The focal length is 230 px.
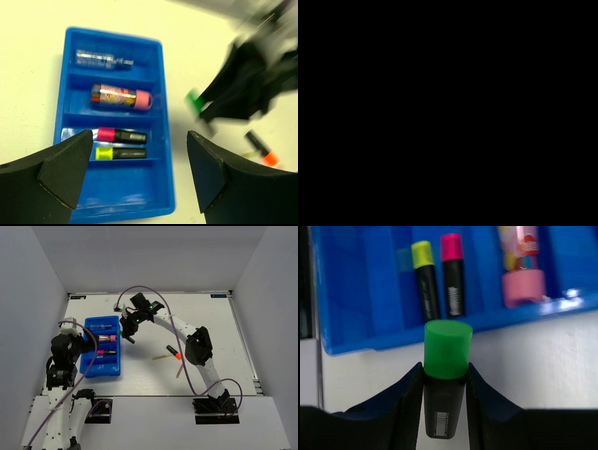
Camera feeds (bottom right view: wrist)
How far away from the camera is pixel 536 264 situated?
0.225m

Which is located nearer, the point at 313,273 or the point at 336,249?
the point at 336,249

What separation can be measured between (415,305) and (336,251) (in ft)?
0.394

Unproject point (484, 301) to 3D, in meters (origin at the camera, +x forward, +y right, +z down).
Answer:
(0.275, 0.043, -0.044)

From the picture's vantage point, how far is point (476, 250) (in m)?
0.281

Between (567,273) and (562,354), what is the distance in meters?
0.089

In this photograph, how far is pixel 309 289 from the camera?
0.376 metres

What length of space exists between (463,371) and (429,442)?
20.7 centimetres

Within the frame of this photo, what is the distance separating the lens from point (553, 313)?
0.579ft

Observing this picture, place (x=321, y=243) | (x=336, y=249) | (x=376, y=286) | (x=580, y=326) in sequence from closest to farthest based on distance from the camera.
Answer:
1. (x=580, y=326)
2. (x=321, y=243)
3. (x=336, y=249)
4. (x=376, y=286)

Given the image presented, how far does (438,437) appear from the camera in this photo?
0.177m

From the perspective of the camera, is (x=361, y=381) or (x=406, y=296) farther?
(x=361, y=381)

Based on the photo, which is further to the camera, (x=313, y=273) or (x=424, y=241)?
(x=313, y=273)

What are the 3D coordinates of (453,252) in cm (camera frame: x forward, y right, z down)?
(27.3, 0.6, -10.3)

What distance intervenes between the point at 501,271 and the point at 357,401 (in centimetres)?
27.6

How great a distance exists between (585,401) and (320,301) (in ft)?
1.039

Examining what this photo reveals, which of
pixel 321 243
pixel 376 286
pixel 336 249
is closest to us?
pixel 321 243

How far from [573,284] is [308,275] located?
0.396 metres

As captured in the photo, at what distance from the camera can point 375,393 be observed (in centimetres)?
33.1

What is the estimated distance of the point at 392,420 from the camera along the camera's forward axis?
6.5cm

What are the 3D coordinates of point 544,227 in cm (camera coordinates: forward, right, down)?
(22.1, 9.5, -10.9)

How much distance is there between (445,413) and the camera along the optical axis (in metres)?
0.155

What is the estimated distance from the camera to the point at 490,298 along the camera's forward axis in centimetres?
27.3
